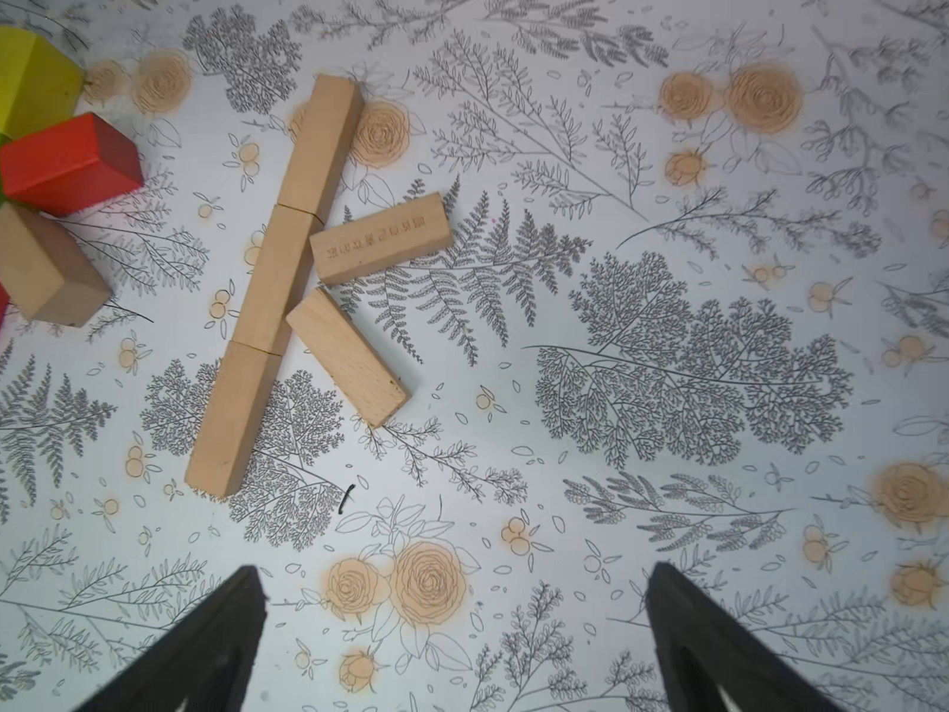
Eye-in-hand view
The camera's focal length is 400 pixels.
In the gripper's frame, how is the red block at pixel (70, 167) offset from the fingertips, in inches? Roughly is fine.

8in left, 3in up, 7in forward

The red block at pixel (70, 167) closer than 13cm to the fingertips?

no

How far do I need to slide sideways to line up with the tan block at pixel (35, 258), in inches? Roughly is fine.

9in left

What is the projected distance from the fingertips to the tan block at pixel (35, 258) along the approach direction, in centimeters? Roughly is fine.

around 15cm

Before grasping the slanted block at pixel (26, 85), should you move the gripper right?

no

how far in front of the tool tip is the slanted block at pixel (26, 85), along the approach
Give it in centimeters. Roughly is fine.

around 21cm

